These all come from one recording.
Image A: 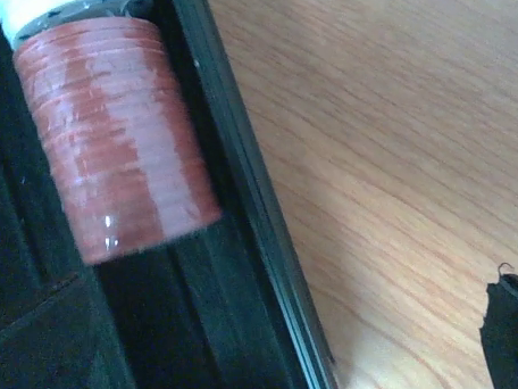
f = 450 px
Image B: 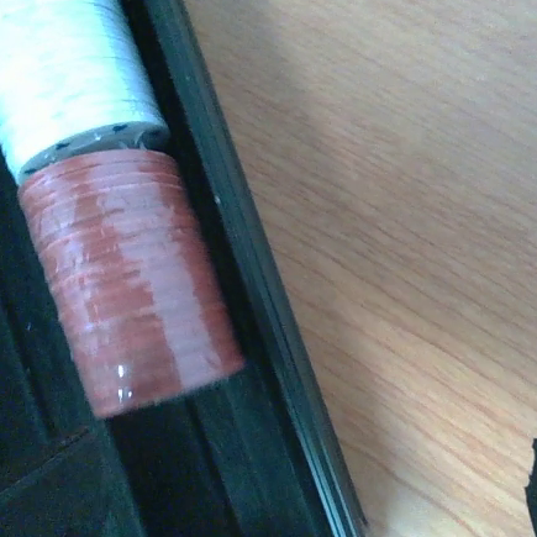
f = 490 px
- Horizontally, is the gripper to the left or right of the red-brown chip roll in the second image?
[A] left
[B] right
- B
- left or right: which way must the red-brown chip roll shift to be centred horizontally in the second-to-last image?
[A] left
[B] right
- B
